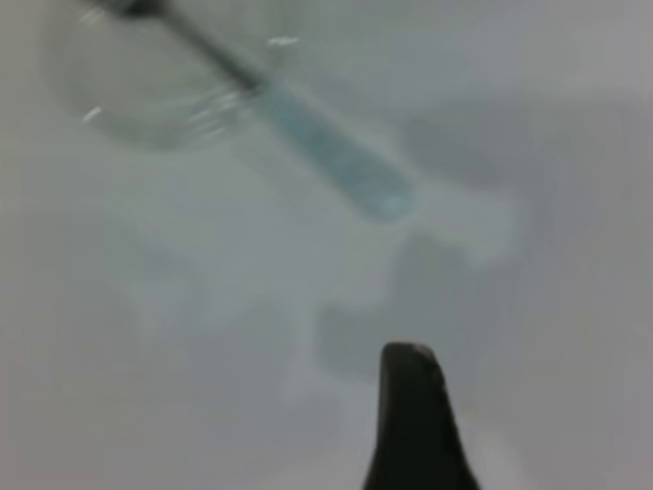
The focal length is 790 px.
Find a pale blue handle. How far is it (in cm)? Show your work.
Pixel: (374, 186)
Endpoints: (269, 88), (404, 213)
Span in the image = √((404 - 269)² + (213 - 88)²) = 184 px
Physical span ≈ 6.5 cm
Depth = focal length × physical span / span in the image = 790 × 6.5 / 184 = 27.9 cm
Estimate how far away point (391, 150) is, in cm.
27.9
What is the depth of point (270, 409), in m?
0.284
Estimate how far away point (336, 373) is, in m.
0.281
